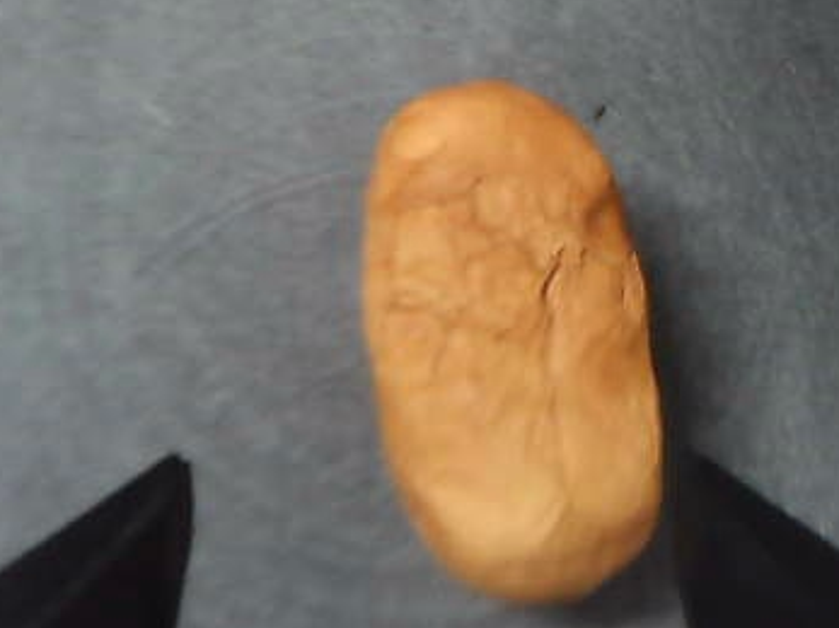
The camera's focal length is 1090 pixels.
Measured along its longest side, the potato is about 93 millimetres.
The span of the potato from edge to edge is 47 millimetres.
